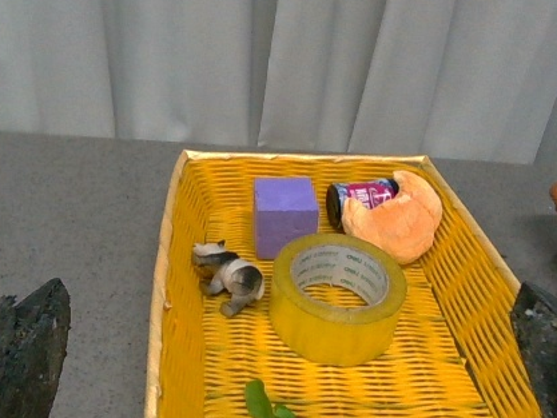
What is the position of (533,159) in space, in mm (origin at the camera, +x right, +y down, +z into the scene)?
(359, -70, 780)

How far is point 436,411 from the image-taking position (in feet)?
1.33

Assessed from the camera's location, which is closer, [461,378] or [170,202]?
[461,378]

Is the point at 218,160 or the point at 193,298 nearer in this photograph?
the point at 193,298

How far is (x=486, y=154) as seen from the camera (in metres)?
0.76

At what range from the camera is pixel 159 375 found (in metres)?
0.33

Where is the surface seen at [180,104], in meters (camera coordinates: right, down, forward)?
(-0.131, -0.140, 0.706)

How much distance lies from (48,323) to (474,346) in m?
0.42

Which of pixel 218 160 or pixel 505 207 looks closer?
pixel 218 160

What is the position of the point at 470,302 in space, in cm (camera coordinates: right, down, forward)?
(16.4, 8.0, 47.1)

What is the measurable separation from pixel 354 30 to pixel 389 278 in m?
0.35

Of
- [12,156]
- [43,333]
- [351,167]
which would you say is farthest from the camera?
[12,156]

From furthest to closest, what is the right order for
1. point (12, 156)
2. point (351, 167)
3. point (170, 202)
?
point (12, 156)
point (351, 167)
point (170, 202)

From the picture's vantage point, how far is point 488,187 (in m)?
0.71

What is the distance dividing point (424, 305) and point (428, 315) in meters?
0.01

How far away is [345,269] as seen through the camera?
0.49 metres

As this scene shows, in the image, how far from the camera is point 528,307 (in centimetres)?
9.9

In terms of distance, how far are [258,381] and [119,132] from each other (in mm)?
464

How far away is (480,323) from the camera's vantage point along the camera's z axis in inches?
17.84

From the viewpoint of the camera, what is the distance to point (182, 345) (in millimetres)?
382

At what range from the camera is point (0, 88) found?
67.7 centimetres

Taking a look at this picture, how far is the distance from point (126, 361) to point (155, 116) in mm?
391

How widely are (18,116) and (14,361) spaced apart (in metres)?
0.72
